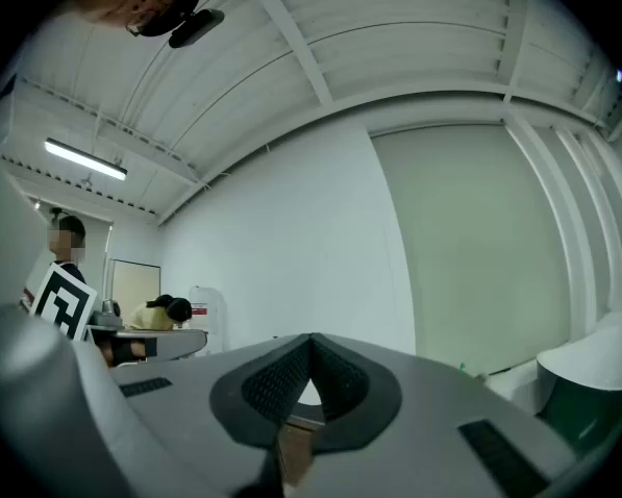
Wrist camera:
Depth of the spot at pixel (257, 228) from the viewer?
Maybe 1.35m.

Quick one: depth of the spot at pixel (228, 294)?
Estimated at 1.36m.

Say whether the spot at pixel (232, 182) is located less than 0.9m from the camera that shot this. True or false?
false

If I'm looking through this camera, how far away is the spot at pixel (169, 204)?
Estimated at 2.54m.

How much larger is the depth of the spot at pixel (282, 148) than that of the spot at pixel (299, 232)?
It's 0.33m deeper.

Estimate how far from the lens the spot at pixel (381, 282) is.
Approximately 0.82m.

